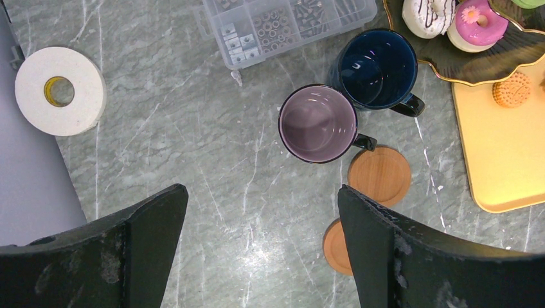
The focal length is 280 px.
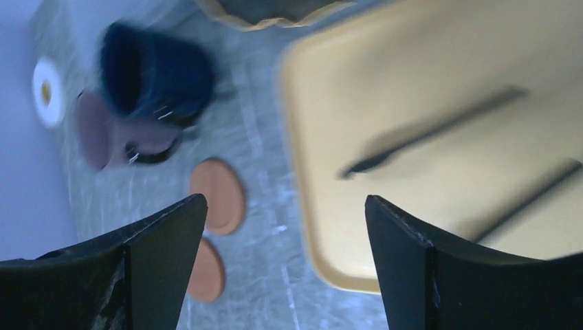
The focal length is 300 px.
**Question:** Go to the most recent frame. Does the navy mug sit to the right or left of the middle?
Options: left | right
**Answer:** left

